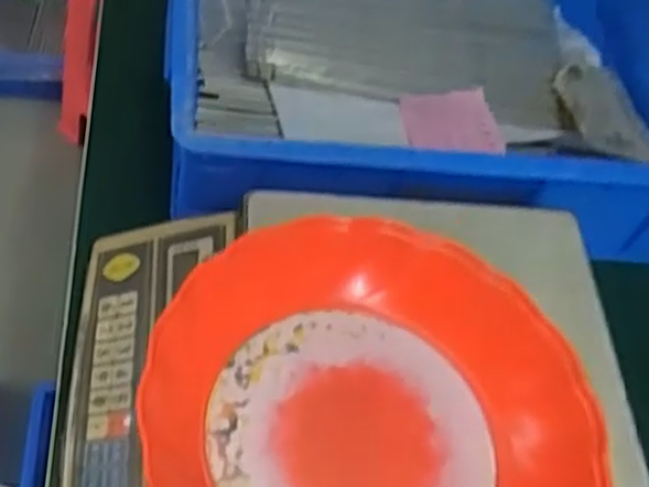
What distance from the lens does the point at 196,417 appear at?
0.424 m

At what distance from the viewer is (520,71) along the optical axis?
0.700 metres

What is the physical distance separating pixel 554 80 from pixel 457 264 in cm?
29.2

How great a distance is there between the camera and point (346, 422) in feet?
1.458

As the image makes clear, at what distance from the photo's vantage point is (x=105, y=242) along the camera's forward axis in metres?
0.548

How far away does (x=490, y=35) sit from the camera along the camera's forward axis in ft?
2.339

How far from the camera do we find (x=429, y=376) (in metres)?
0.470

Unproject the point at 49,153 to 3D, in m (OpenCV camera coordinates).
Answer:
(-0.489, -0.159, 1.451)

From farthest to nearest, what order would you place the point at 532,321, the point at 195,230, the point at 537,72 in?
the point at 537,72
the point at 195,230
the point at 532,321

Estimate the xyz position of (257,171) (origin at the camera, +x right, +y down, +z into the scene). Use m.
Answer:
(-0.046, -0.047, 0.557)

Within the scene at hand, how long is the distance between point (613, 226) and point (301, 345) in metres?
0.281

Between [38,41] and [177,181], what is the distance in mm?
949

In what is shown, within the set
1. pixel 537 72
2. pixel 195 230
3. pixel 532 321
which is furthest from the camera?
pixel 537 72

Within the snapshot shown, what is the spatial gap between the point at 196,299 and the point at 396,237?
0.110 meters

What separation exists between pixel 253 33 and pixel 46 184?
93.4 cm

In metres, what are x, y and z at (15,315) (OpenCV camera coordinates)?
(-0.590, 0.139, 1.560)

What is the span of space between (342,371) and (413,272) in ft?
0.212

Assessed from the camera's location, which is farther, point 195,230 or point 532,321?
point 195,230

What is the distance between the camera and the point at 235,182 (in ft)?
1.866

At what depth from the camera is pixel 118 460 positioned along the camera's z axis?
1.545 feet

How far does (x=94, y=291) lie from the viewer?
541mm

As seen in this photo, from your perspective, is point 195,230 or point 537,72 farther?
point 537,72
